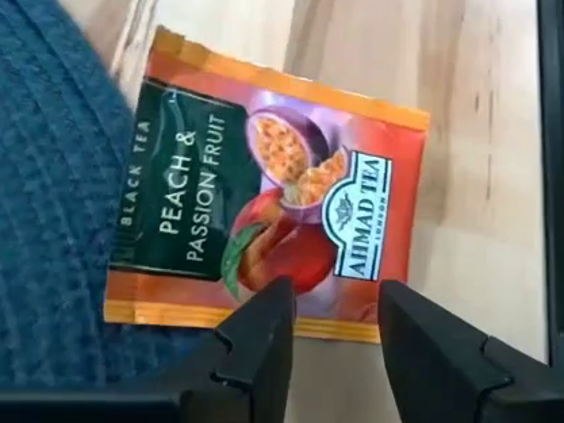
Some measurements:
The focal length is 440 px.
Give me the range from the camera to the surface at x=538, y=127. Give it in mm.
That's 142 mm.
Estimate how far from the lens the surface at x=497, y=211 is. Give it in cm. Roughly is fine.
I'd estimate 13 cm.
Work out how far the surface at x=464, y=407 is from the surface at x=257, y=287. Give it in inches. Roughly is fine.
Approximately 2 in.
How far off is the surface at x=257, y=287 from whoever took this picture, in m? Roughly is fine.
The camera is 0.10 m from the surface at x=257, y=287.
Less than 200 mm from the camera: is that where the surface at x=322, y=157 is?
yes
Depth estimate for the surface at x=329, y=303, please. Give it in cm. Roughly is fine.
It's 10 cm away.
